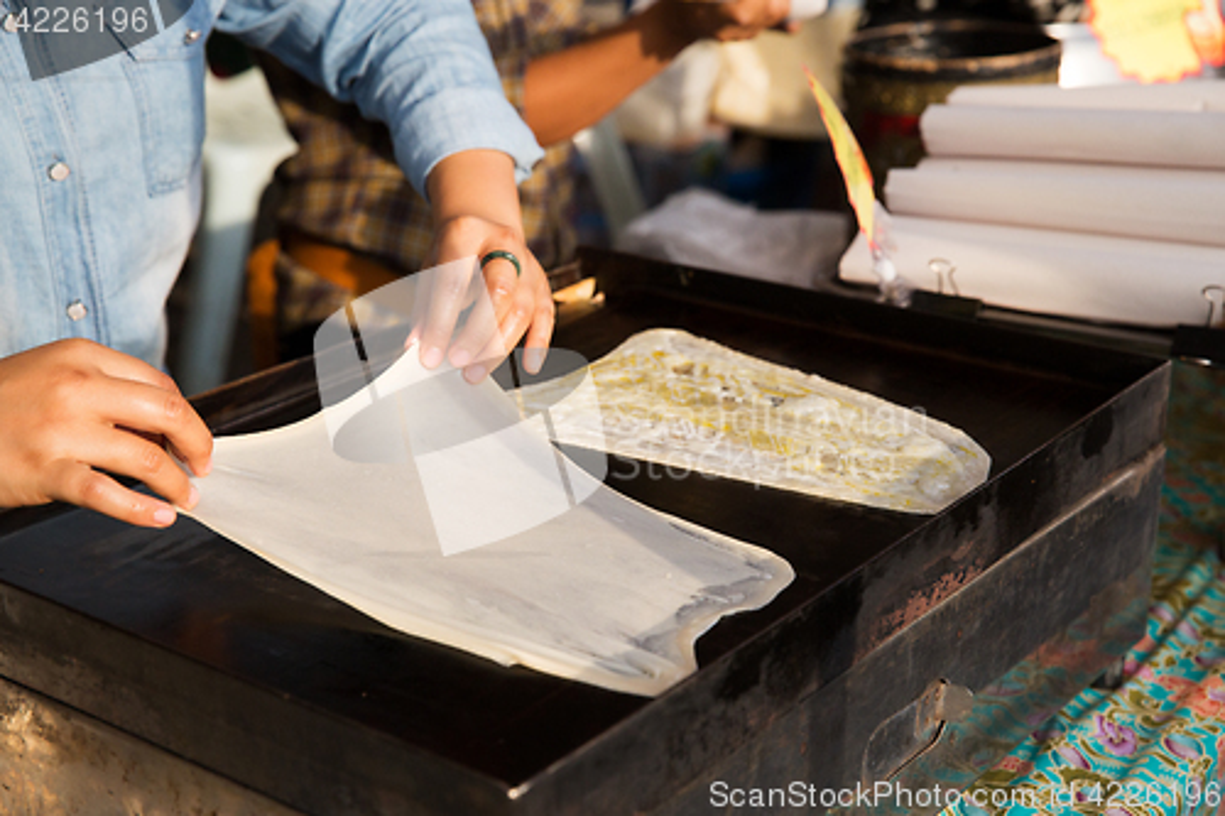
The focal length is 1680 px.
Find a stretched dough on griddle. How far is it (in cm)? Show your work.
Pixel: (491, 591)
Opposite edges: (216, 459), (760, 606)
Size in the image = sqrt((760 - 216)**2 + (606 - 459)**2) = 564 px
Physical size ~ 34.5 cm
Depth = focal length * physical size / size in the image = 1680 * 34.5 / 564 = 102.8 cm
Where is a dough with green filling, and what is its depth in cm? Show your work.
Pixel: (758, 427)
Opposite edges: (523, 388), (988, 471)
Size in the image = sqrt((988 - 523)**2 + (471 - 388)**2) = 472 px
Physical size ~ 34.4 cm
Depth = focal length * physical size / size in the image = 1680 * 34.4 / 472 = 122.4 cm
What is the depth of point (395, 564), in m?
1.028
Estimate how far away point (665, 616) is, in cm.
98.0
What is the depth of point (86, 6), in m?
1.296
